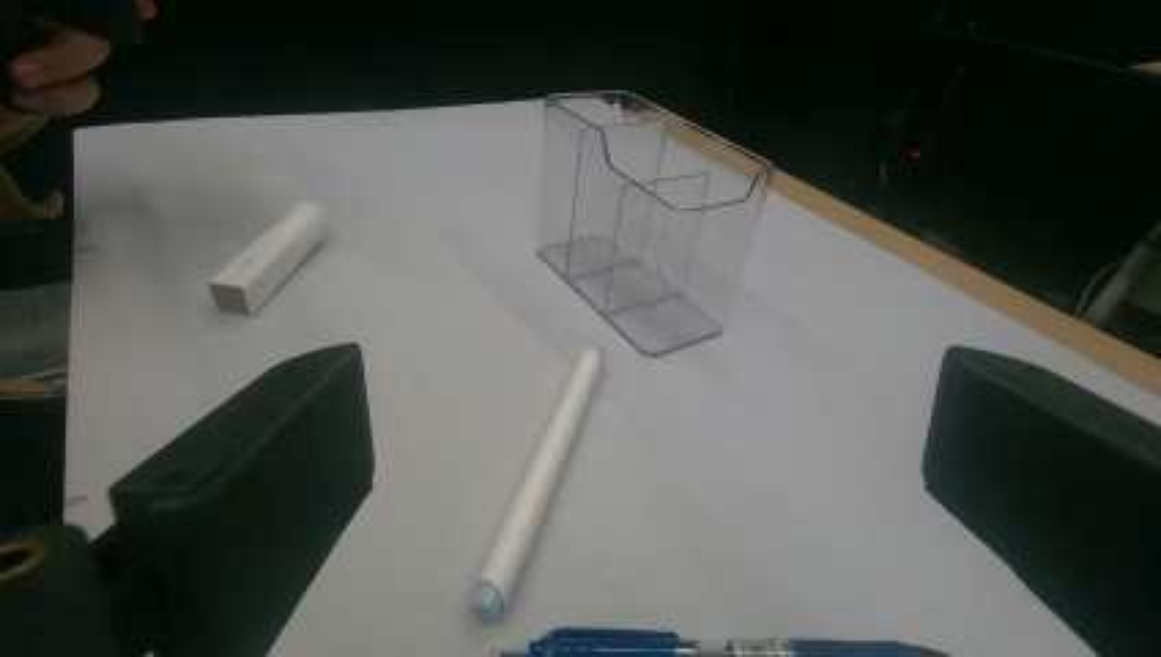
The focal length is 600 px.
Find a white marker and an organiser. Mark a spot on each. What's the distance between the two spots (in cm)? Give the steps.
White marker: pixel (529, 505), depth ≈ 22.1 cm
Organiser: pixel (655, 203), depth ≈ 27.5 cm
Offset across the image ≈ 13.4 cm
Depth offset = 27.5 - 22.1 = 5.4 cm
Total distance = sqrt(offset across the image^2 + depth offset^2) = sqrt(13.4^2 + 5.4^2) = 14.4 cm
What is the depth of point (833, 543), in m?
0.23
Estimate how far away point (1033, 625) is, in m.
0.21
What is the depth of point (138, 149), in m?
0.45
